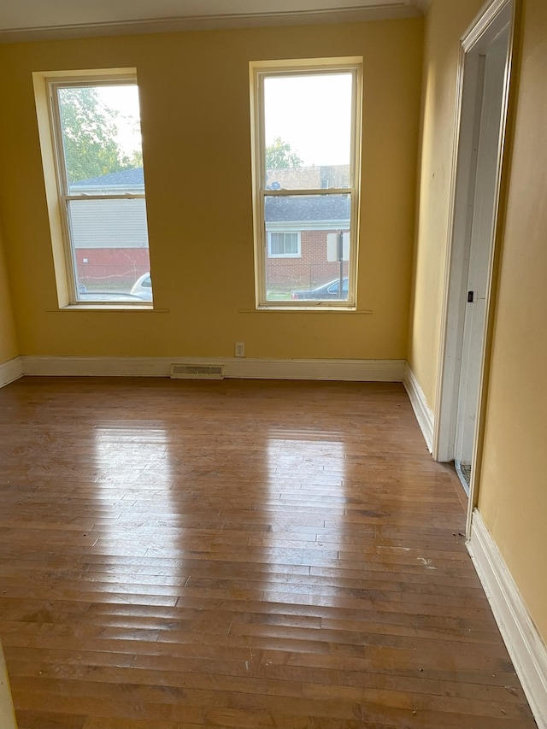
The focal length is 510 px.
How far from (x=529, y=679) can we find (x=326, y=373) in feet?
10.2

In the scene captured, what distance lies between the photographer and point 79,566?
210cm

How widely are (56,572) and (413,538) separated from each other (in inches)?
59.1

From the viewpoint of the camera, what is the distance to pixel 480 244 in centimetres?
257

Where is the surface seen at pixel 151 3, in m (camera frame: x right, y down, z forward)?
(-0.84, -2.48, 3.51)

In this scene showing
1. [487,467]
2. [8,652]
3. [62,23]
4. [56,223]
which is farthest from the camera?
[56,223]

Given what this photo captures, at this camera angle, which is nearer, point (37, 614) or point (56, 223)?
point (37, 614)

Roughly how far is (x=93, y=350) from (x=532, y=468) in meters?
3.98

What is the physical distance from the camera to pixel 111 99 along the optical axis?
426cm

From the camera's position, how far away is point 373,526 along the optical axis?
92.1 inches

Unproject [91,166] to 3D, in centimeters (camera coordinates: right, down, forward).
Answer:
(-156, -171, 440)

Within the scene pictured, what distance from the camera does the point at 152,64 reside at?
3.99 m

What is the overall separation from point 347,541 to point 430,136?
2.67m

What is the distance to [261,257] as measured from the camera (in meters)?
4.39

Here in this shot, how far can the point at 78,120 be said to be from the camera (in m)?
4.34

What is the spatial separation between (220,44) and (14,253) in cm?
246

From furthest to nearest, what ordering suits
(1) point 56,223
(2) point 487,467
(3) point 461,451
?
(1) point 56,223 → (3) point 461,451 → (2) point 487,467

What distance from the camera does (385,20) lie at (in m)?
3.72

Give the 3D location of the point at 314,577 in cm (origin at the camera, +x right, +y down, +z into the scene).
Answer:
(16, 83, 200)

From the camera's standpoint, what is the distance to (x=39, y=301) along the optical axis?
4590 mm

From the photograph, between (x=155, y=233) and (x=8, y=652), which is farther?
(x=155, y=233)

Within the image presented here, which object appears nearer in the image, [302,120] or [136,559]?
[136,559]

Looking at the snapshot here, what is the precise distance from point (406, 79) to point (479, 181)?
1787mm
